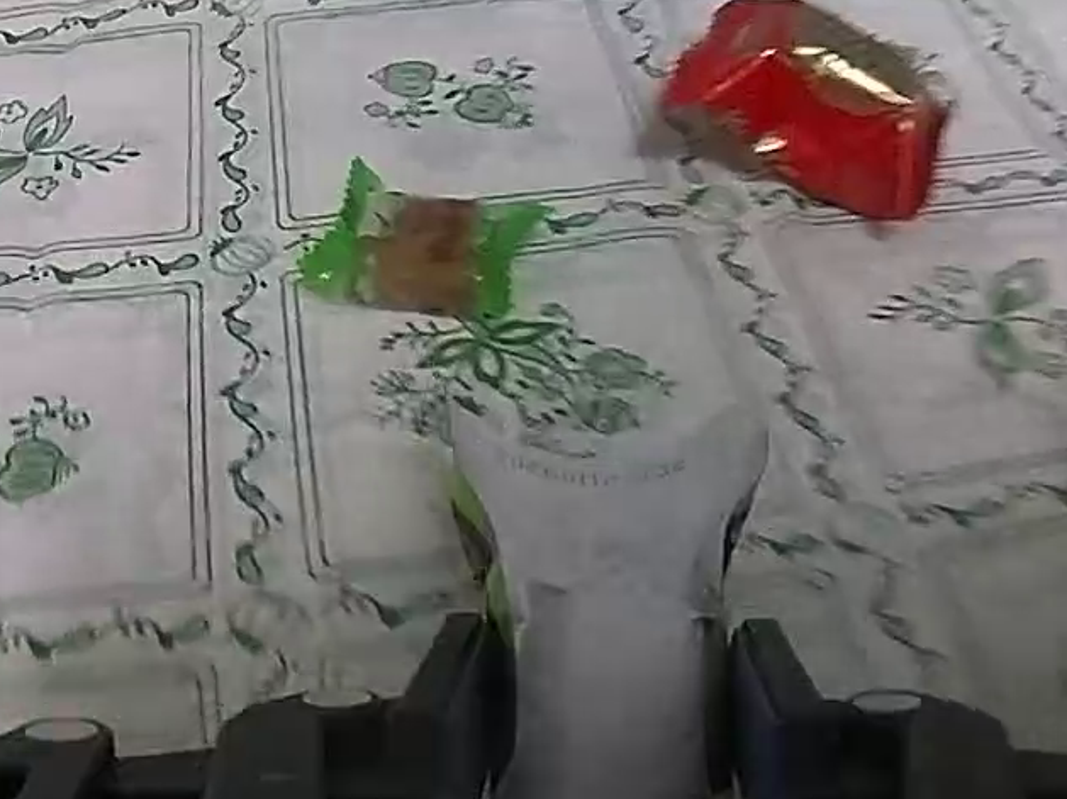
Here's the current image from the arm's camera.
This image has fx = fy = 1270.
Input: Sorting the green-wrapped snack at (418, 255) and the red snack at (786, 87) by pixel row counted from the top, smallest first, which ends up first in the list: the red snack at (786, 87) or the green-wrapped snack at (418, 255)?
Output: the red snack
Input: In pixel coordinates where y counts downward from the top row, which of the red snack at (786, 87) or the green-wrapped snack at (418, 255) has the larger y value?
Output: the green-wrapped snack
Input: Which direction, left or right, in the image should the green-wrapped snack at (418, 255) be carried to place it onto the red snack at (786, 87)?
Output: right
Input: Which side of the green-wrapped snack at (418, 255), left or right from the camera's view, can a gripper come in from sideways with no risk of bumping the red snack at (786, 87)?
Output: left
